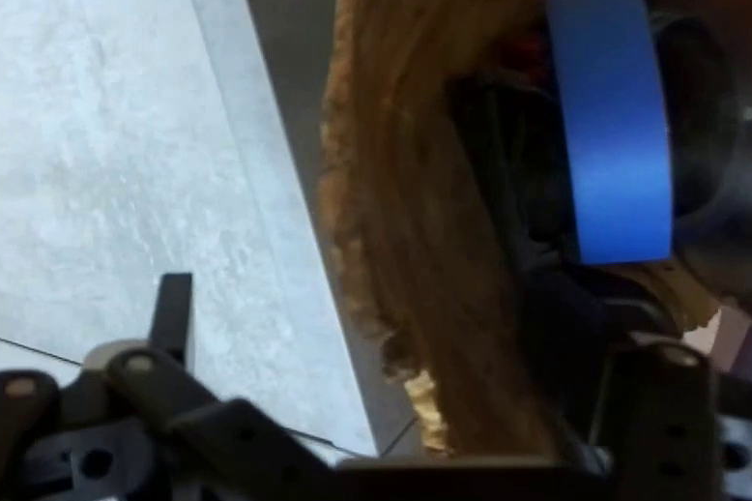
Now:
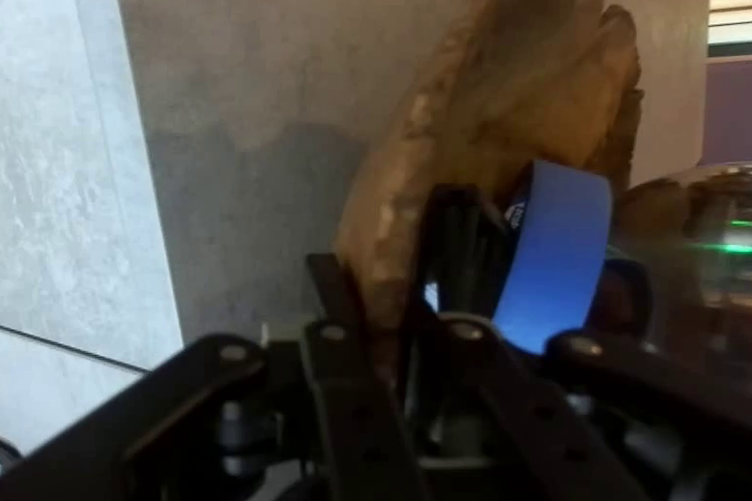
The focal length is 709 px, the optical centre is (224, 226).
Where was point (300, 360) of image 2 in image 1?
on the gripper
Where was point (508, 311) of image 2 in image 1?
moved
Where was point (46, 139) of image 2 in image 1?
[184, 198]
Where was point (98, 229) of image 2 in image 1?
[253, 293]
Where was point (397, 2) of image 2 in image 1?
out of view
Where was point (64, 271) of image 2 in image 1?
[215, 334]
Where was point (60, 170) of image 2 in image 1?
[202, 230]
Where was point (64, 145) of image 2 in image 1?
[205, 204]
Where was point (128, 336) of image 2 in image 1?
[296, 403]
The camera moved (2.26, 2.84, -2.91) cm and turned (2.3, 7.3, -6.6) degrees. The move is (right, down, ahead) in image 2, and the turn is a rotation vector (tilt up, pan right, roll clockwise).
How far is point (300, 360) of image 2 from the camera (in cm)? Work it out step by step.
Same point in image 1: it moves with the camera, so can't triangulate
Depth by eye ≈ 12.7 cm
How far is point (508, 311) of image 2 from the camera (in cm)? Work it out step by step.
Same point in image 1: it moved, so can't triangulate
Depth by eye ≈ 19.9 cm
